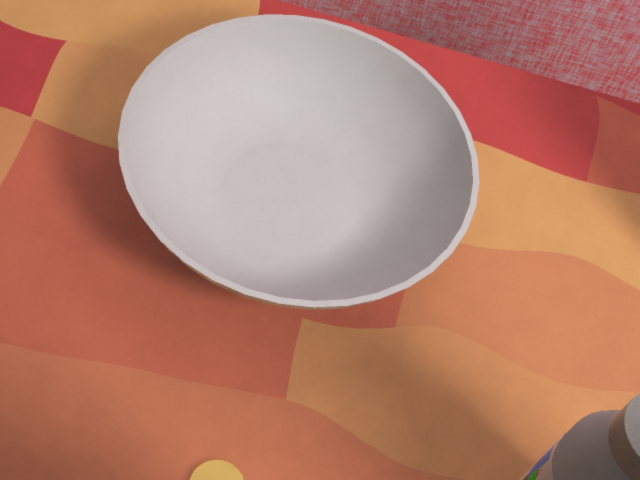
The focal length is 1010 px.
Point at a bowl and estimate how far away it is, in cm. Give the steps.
Position in the image: (298, 161)
Edges: (118, 136), (478, 188)
Size in pixels = √((478 - 118)² + (188 - 136)²) = 364 px
Real size ≈ 16.3 cm
Depth = focal length × real size / size in pixels = 1010 × 16.3 / 364 = 45.2 cm
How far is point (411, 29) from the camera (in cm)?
74.8
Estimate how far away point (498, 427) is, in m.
0.446
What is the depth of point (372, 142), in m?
0.508
